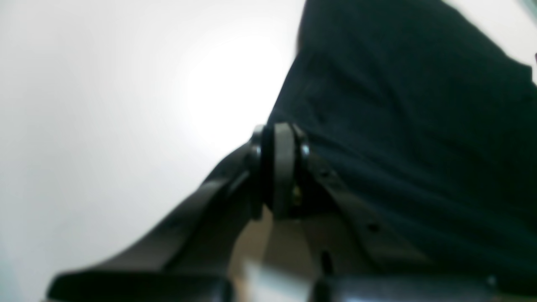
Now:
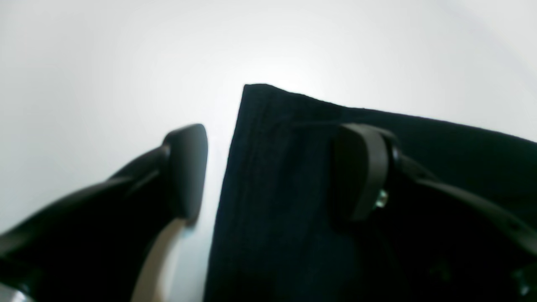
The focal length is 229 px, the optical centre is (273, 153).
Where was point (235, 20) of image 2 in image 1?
out of view
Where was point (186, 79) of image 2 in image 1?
out of view
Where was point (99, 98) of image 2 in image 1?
out of view
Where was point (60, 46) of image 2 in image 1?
out of view
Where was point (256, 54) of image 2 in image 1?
out of view
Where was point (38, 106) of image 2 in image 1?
out of view
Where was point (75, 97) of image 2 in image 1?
out of view
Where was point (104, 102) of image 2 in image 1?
out of view
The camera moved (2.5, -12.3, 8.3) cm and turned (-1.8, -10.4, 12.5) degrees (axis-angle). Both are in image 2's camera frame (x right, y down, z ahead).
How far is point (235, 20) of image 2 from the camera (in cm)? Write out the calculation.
In image 1: out of view, so can't triangulate
Depth ≈ 15.6 cm
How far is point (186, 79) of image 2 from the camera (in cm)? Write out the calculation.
In image 1: out of view, so can't triangulate
Depth ≈ 14.4 cm
